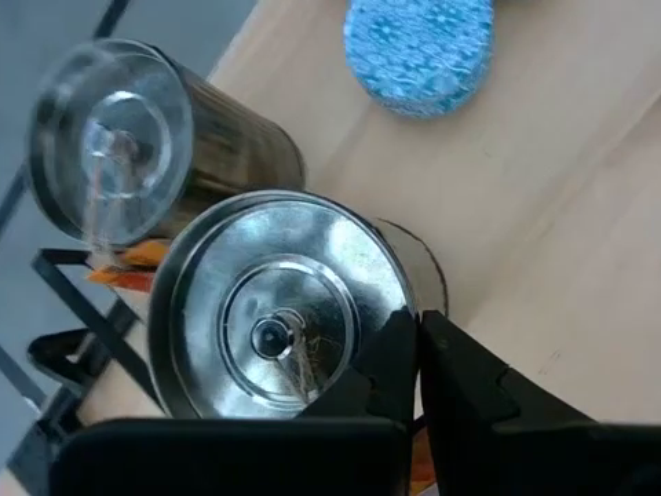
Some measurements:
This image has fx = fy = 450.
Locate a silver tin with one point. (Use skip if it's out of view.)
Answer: (278, 324)
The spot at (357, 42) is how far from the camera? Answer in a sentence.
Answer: The distance between the lens and the spot at (357, 42) is 18.6 cm.
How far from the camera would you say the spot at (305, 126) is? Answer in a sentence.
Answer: In this image, the depth of the spot at (305, 126) is roughly 24.1 cm.
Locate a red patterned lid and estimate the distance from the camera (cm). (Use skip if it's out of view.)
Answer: skip
